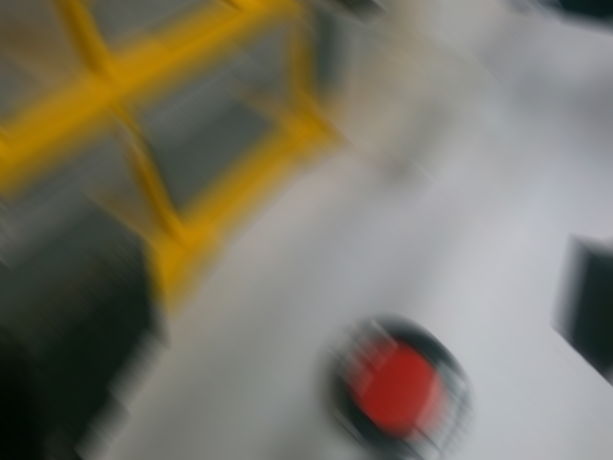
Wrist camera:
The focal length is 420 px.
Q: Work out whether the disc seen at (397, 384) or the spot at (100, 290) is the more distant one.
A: The disc seen at (397, 384)
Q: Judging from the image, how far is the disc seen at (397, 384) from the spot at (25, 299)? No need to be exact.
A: 17 cm
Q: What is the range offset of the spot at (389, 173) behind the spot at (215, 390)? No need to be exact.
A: 9 cm
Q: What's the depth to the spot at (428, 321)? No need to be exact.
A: 23 cm
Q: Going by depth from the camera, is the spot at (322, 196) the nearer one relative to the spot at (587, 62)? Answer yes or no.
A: Yes
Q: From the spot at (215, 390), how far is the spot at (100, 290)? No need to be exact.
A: 15 cm
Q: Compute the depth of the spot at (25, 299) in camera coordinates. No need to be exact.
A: 17 cm
